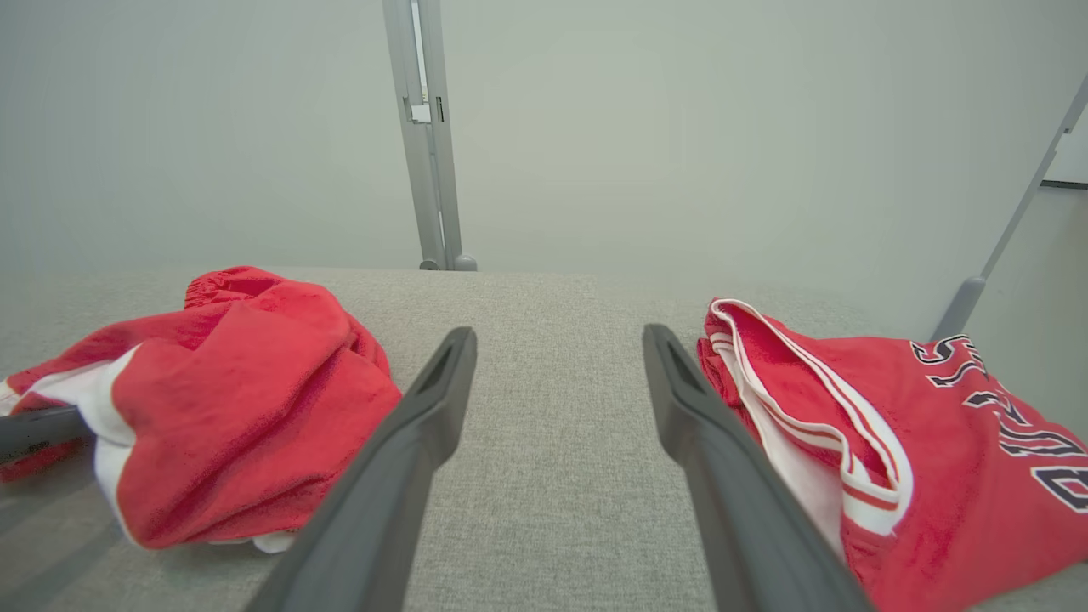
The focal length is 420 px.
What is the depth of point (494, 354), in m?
0.299
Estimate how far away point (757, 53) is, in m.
0.591
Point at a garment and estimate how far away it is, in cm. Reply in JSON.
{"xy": [232, 392], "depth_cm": 16.3}
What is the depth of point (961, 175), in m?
0.652
